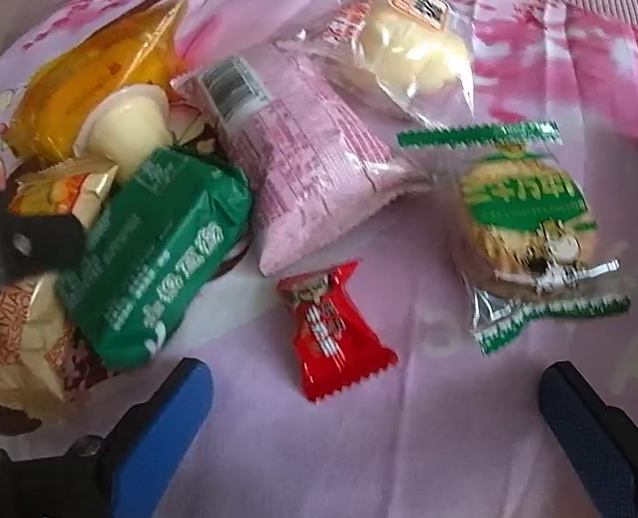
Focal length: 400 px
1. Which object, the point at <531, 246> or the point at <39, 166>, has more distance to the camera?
Of the point at <531, 246> and the point at <39, 166>, the one sitting further away is the point at <39, 166>.
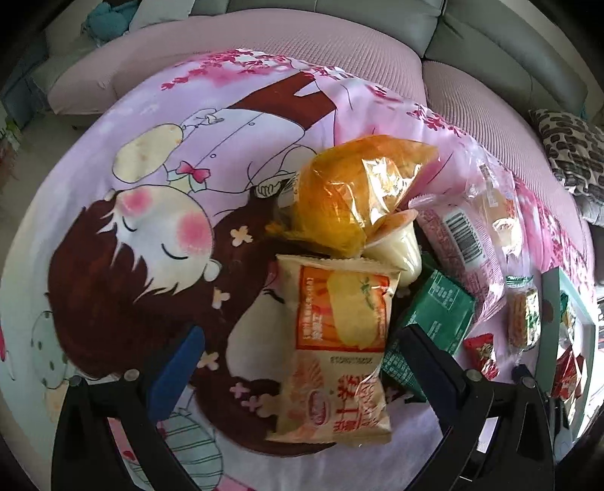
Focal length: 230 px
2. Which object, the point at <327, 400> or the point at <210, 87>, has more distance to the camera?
Of the point at <327, 400> and the point at <210, 87>, the one sitting further away is the point at <210, 87>.
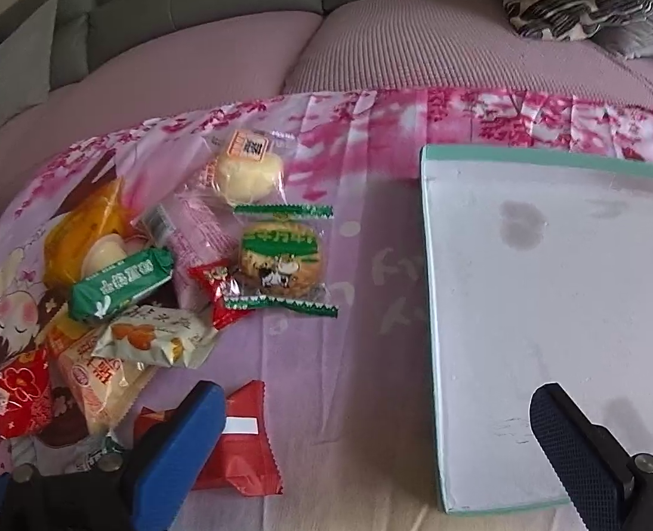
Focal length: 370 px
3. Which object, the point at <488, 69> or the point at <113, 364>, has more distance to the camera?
Of the point at <488, 69> and the point at <113, 364>, the one sitting further away is the point at <488, 69>.
